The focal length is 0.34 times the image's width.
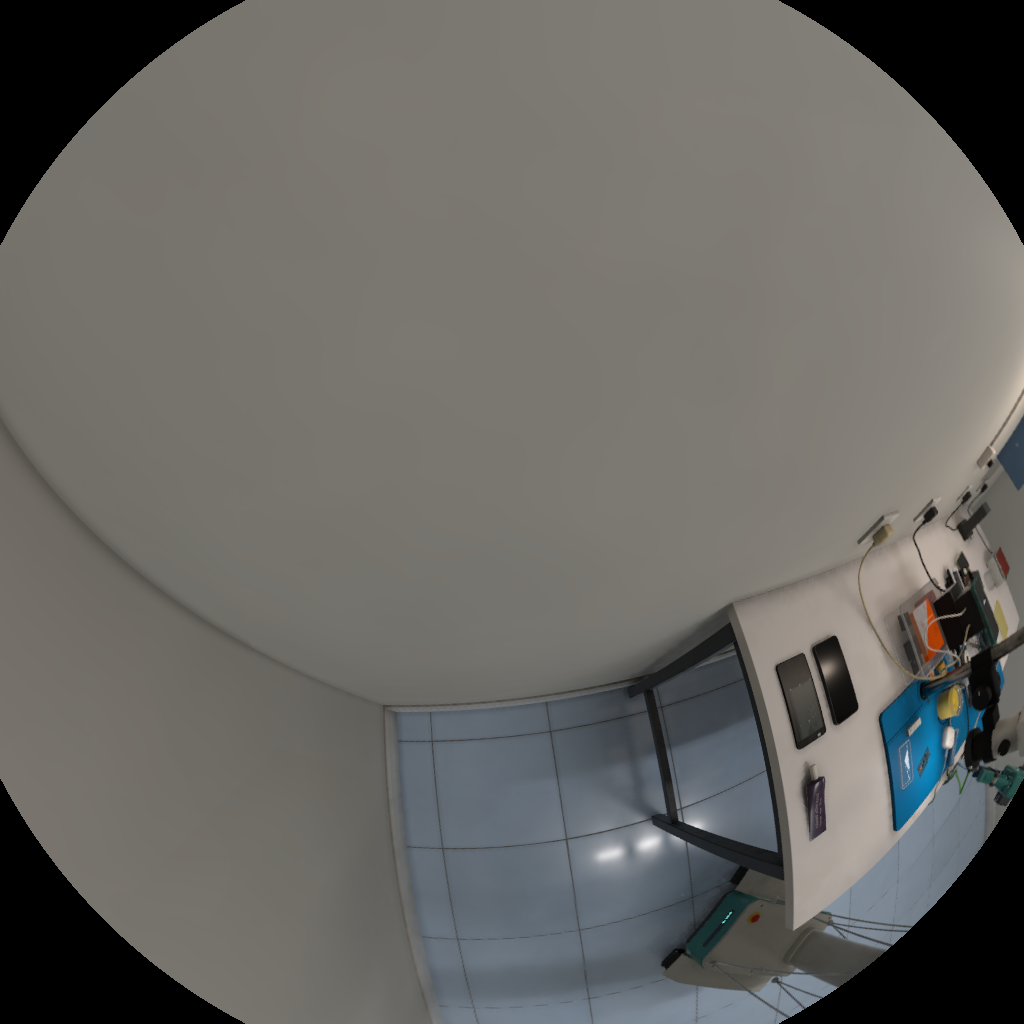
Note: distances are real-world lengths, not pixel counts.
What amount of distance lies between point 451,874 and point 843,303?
1467 mm

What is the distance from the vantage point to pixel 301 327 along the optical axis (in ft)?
0.372

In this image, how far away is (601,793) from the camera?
85.1 cm

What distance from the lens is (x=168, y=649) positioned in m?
0.264

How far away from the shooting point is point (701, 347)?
0.466 feet

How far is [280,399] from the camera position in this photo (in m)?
0.138

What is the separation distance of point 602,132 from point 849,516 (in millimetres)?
536

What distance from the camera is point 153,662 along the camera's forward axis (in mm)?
231

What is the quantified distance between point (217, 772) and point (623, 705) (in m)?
1.159

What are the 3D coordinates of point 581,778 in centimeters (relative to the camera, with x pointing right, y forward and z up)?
(22.8, 89.1, -87.3)

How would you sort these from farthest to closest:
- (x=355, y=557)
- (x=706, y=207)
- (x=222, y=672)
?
(x=222, y=672) → (x=355, y=557) → (x=706, y=207)

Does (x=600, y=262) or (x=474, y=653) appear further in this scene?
(x=474, y=653)

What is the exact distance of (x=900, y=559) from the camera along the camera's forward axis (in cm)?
49.2

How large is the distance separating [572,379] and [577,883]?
1363mm

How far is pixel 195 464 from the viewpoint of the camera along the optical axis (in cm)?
15.4

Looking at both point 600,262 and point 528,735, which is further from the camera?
point 528,735

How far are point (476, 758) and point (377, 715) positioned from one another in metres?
0.355

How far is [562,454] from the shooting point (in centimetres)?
19.3

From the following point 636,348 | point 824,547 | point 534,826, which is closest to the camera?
point 636,348

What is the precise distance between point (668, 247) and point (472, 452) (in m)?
0.140

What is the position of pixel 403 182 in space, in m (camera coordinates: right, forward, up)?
(-0.037, 0.077, 0.113)

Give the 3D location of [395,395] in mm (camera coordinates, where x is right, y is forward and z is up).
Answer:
(-54, 150, 54)

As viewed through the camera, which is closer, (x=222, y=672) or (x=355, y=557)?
(x=355, y=557)
